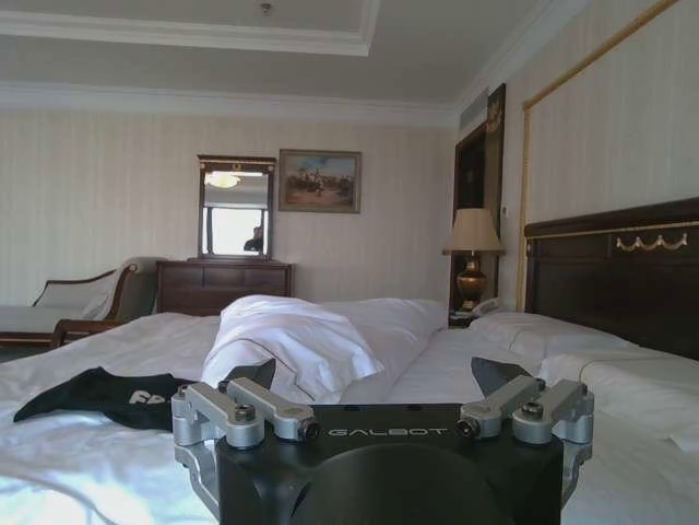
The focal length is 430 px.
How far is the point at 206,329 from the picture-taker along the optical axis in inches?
70.03

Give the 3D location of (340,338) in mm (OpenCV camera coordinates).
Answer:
(-22, 153, 937)

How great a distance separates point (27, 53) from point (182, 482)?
12.847 feet

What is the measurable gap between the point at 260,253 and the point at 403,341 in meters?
2.811

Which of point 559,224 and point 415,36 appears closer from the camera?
point 559,224

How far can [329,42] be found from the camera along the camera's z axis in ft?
10.064

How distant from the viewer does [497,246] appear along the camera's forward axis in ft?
9.196

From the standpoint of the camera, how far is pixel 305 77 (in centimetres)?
352.1

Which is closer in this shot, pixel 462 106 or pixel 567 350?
pixel 567 350

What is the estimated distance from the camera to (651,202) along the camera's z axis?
159.3 cm

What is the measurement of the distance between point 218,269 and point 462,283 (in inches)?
77.33

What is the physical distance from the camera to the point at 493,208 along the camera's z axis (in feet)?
10.154

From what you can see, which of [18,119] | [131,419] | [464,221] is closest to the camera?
[131,419]

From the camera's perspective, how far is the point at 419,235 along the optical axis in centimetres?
412.0

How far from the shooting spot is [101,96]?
3896 millimetres

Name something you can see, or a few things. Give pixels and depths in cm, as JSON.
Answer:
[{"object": "T-shirt", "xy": [105, 396], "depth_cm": 90.5}]

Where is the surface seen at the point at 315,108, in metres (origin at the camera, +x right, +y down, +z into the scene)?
(-0.327, -1.486, 4.021)

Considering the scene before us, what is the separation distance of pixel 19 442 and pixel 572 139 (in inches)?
93.35
